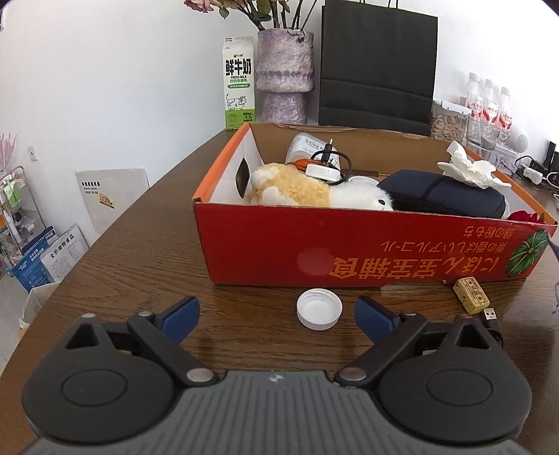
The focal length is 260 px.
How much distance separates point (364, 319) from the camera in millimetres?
125

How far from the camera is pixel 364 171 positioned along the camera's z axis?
0.367 m

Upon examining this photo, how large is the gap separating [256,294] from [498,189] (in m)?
0.242

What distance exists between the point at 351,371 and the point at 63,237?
4.698 feet

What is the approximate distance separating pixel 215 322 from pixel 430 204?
0.680 feet

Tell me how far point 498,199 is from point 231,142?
268 mm

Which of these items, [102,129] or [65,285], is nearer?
[65,285]

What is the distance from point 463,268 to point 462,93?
60.3 cm

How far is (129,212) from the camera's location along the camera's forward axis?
0.287 meters

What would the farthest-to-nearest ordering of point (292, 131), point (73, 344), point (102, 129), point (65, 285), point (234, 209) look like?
point (102, 129) → point (292, 131) → point (65, 285) → point (234, 209) → point (73, 344)

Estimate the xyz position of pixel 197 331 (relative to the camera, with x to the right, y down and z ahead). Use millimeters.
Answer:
(-54, 65, 162)

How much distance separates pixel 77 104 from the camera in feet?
2.260

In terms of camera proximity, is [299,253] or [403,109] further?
[403,109]

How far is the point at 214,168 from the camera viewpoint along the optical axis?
0.191 metres

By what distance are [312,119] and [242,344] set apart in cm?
60.7

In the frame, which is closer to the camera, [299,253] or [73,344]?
[73,344]

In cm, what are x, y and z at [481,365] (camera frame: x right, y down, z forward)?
(5.7, 3.7, 4.9)

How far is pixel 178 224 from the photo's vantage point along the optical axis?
0.264 m

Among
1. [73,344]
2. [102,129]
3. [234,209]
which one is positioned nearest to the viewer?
[73,344]

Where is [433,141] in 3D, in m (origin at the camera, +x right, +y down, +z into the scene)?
(0.236, -0.140, 0.326)

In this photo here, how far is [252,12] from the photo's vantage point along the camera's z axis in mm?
404

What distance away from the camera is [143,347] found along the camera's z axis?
73 millimetres

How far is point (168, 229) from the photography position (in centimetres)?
25.8
